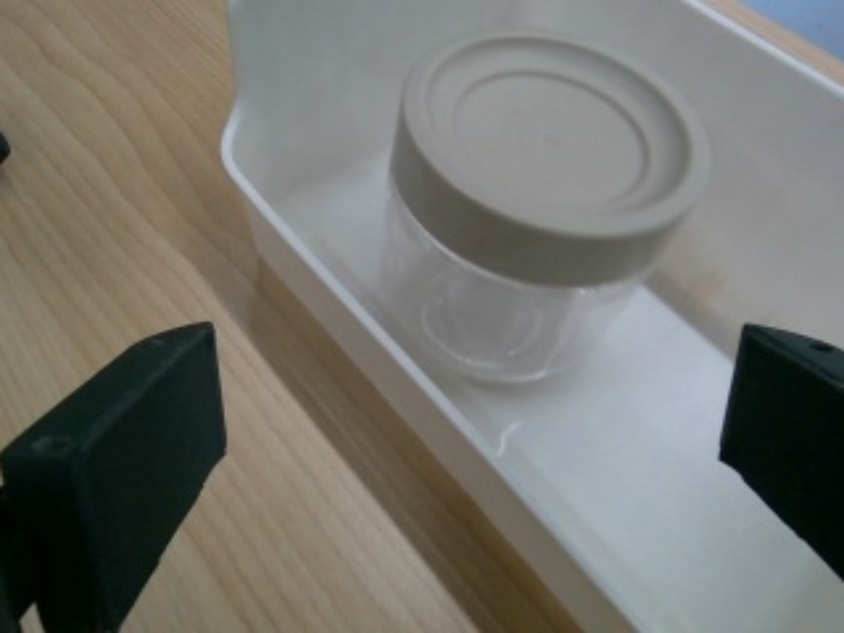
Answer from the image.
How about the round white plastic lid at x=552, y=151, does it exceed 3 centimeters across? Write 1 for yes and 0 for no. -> 1
